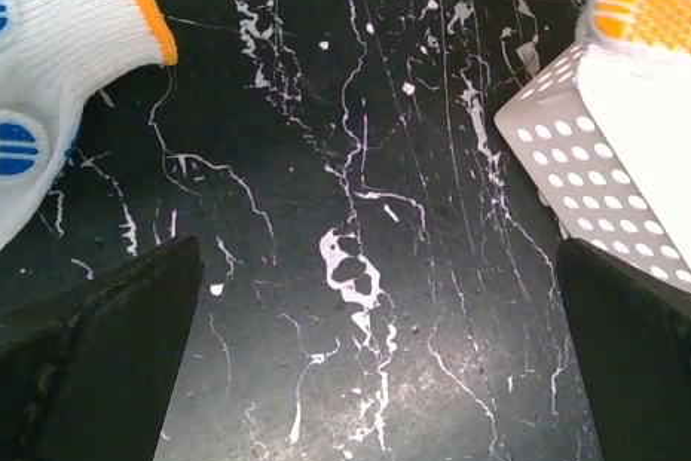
<question>Lateral offset, tool tip to the glove @ x=30, y=24? Roughly is fine.</question>
<answer>139 mm left.</answer>
<question>I need the approach-axis distance from the fingertips to the glove @ x=30, y=24. Roughly is fine.</question>
<answer>Approximately 110 mm.</answer>
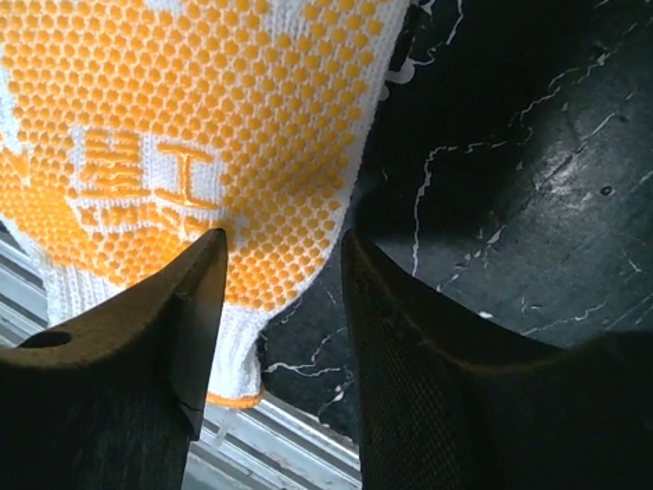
<question>Lateral offset, tool tip to the yellow-palmed glove? Roughly is fine.</question>
<answer>32 mm left.</answer>
<question>I need the approach-axis distance from the fingertips to the yellow-palmed glove. Roughly is fine.</question>
<answer>Approximately 23 mm.</answer>
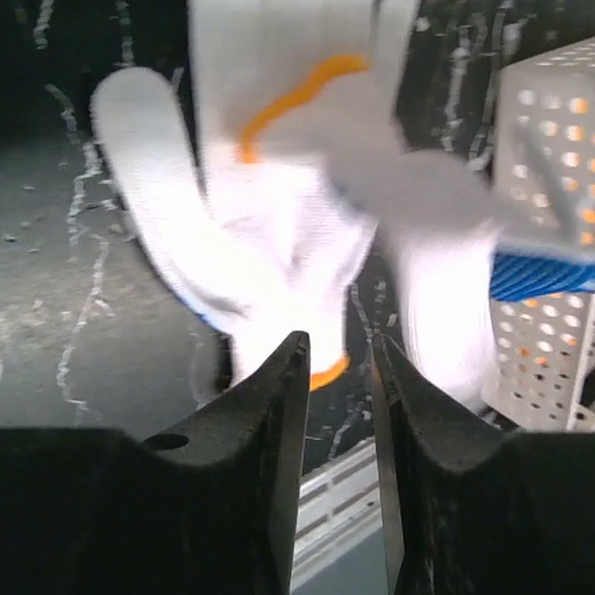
<question>Lateral offset, tool tip to the glove @ x=263, y=251? Roughly is fine.</question>
<answer>34 mm left.</answer>
<question>I need the approach-axis distance from the fingertips to the glove @ x=263, y=251. Roughly is fine.</question>
<answer>Approximately 76 mm.</answer>
